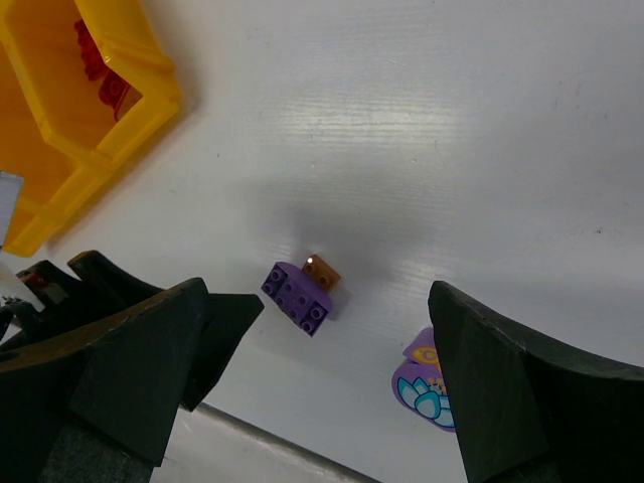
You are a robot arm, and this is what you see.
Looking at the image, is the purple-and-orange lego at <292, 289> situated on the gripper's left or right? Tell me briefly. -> It's left for the purple-and-orange lego at <292, 289>.
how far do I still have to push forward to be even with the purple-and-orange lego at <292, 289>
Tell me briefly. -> Estimated 99 millimeters.
